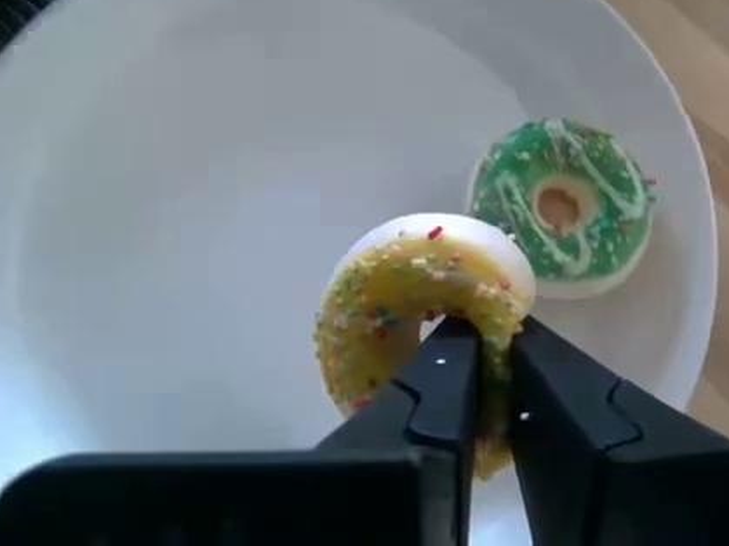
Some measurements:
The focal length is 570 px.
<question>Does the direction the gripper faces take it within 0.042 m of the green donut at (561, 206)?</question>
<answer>yes</answer>
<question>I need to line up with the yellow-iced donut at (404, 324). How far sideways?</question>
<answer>1.7 cm left</answer>
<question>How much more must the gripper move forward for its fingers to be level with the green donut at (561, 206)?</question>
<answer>4.7 cm</answer>
